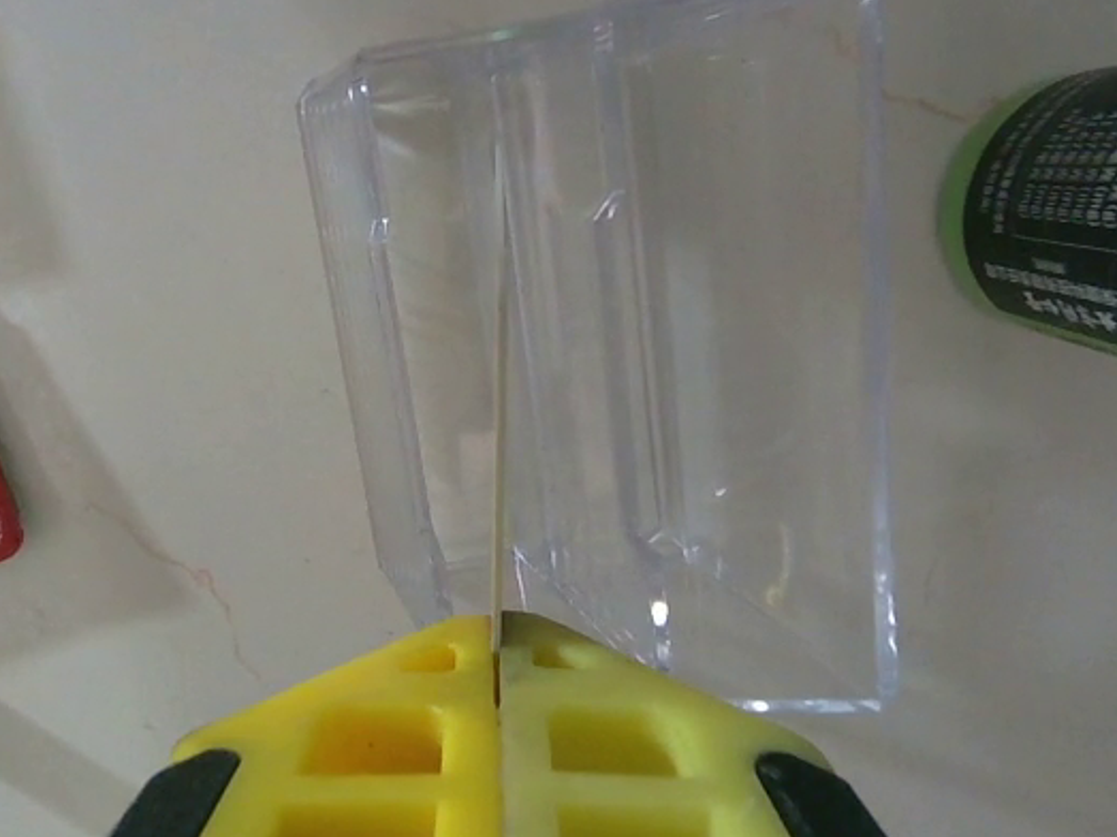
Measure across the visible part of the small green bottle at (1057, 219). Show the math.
Physical span ≈ 4.6 cm
Endpoints: (1057, 80), (1057, 336)
Span in the image = 336 − 80 = 256 px
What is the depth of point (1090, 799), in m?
0.20
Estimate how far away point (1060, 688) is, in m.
0.19
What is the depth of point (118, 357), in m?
0.17
